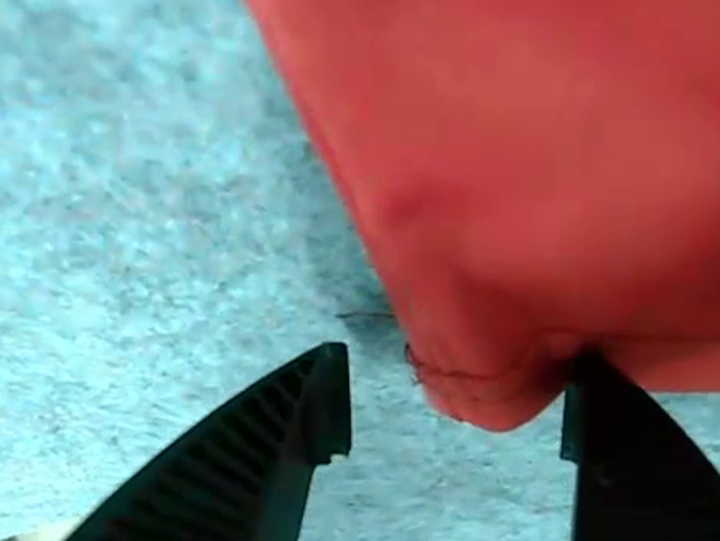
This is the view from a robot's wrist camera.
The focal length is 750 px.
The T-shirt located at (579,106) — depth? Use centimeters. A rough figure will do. Around 8 centimeters.
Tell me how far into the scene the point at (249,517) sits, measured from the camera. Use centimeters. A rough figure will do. Around 9 centimeters.
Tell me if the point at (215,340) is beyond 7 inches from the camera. Nope.
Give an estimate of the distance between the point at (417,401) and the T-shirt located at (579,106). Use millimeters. Around 73 millimeters.
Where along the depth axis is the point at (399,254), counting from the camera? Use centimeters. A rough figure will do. Around 10 centimeters.
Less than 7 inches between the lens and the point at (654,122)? Yep.
